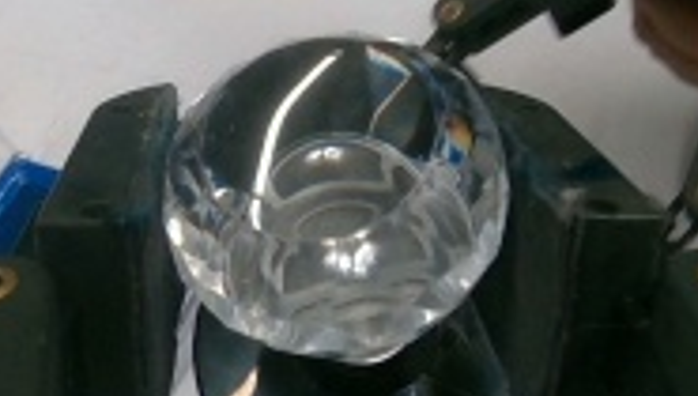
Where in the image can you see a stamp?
(333, 198)

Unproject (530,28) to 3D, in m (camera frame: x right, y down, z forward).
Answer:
(0.073, -0.069, 0.344)

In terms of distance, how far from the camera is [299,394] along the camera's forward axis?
0.349 feet

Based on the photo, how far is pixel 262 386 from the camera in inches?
4.23

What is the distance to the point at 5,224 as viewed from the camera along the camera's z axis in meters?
0.267

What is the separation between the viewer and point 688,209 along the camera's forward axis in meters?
0.180

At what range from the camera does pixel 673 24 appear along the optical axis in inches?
8.84

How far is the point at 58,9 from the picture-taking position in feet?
1.196

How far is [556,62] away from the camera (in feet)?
1.083

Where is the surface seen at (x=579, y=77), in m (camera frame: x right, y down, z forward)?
(0.087, -0.046, 0.324)

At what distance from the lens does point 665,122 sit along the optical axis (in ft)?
1.010
